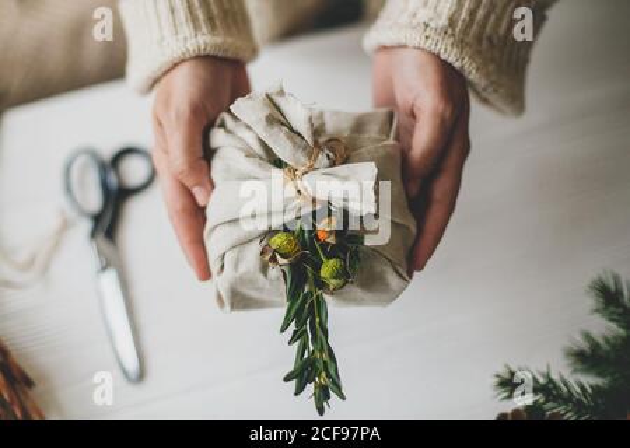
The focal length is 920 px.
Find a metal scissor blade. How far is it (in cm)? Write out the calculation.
Position in the image: (116, 310)
Edges: (101, 237), (133, 381)
Size in the image = sqrt((133 - 101)^2 + (381 - 237)^2) = 148 px
Real size ≈ 12.6 cm
Distance = focal length * real size / size in the image = 920 * 12.6 / 148 = 78.3 cm
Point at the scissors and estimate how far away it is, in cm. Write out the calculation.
Position in the image: (107, 242)
Edges: (93, 150), (129, 380)
Size in the image = sqrt((129 - 93)^2 + (380 - 150)^2) = 233 px
Real size ≈ 20.4 cm
Distance = focal length * real size / size in the image = 920 * 20.4 / 233 = 80.5 cm
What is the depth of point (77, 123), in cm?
87.2
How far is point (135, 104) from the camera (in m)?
0.877
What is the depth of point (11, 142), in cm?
86.6
